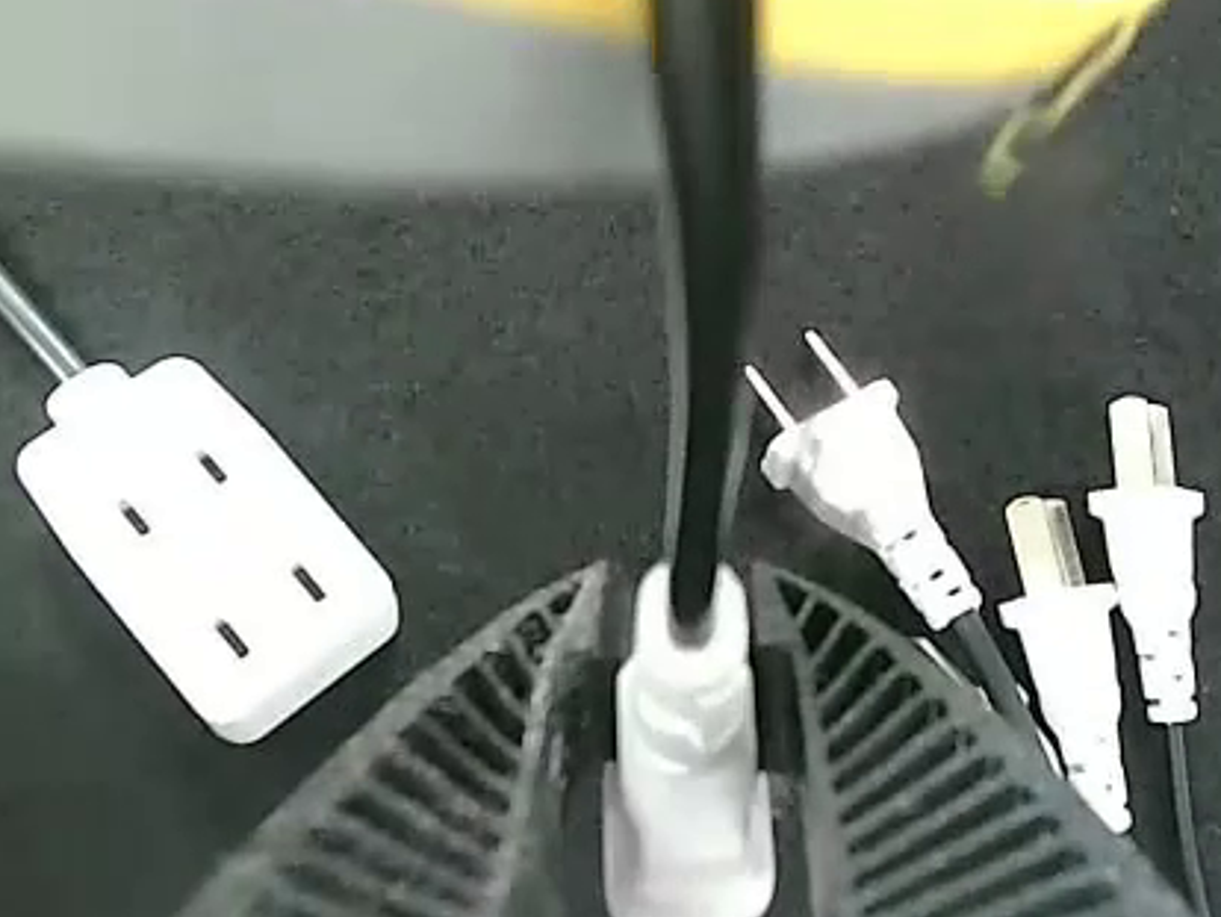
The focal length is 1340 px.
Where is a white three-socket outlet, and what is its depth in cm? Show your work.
Location: (207, 549)
Edges: (77, 378), (327, 688)
Size in the image = √((327 - 77)² + (688 - 378)²) = 398 px
Actual size ≈ 5.5 cm
Distance from the camera = focal length × actual size / size in the image = 1340 × 5.5 / 398 = 18.5 cm
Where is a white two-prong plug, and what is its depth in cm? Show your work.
Location: (682, 782)
Edges: (617, 750), (756, 750)
Size in the image = 756 - 617 = 139 px
Actual size ≈ 1.2 cm
Distance from the camera = focal length × actual size / size in the image = 1340 × 1.2 / 139 = 11.6 cm
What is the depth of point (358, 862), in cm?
9.0
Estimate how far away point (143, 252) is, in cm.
21.2
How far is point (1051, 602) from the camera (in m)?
0.212
